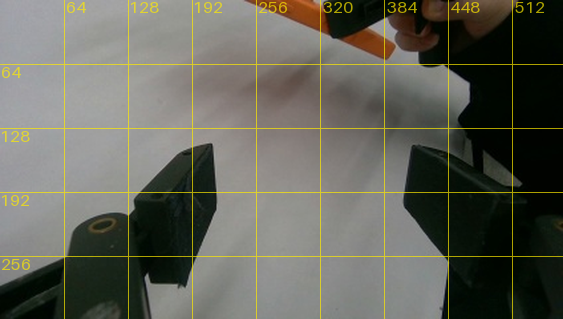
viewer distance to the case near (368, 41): 19 cm
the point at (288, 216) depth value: 20 cm
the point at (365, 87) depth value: 32 cm
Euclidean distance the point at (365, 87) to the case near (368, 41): 13 cm
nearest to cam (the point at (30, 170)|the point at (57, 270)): the point at (57, 270)
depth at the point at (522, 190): 31 cm
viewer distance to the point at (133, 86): 21 cm
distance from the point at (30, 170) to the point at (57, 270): 13 cm
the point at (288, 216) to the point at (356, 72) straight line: 21 cm
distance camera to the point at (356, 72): 33 cm
